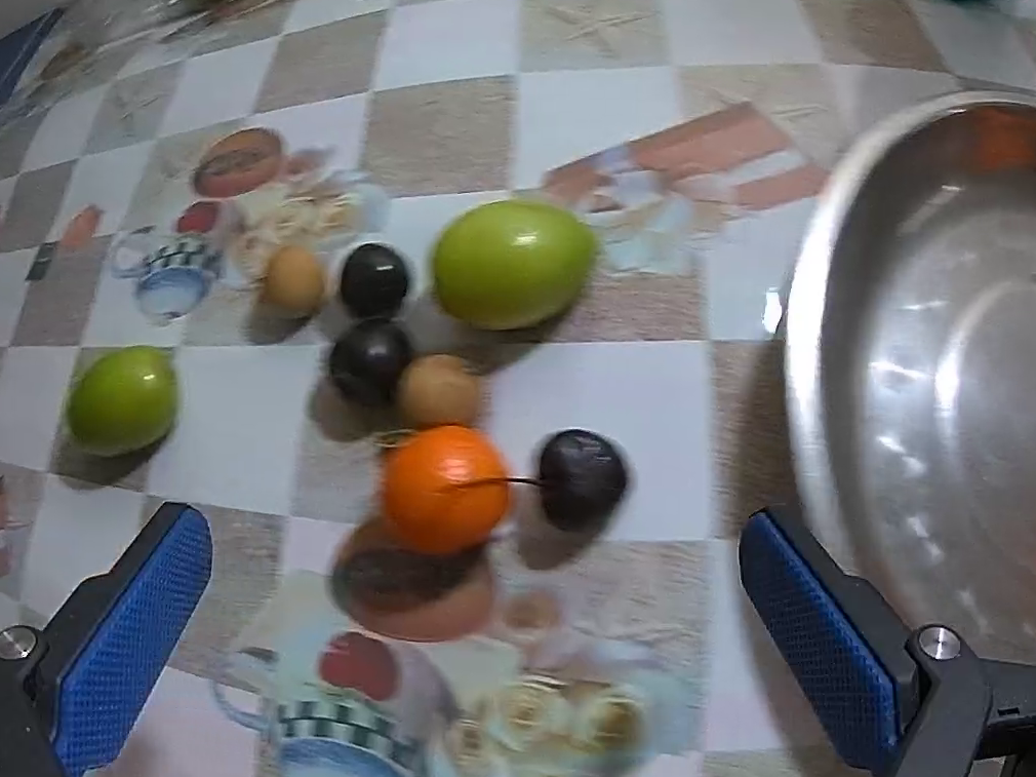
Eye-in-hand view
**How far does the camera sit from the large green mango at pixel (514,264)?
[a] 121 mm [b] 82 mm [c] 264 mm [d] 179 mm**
d

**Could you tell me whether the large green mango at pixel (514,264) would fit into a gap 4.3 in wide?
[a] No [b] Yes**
b

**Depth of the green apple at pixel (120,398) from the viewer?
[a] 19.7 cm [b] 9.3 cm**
a

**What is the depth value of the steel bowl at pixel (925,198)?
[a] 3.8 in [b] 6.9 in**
b

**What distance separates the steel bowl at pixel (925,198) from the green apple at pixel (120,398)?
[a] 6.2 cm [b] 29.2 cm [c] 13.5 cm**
b

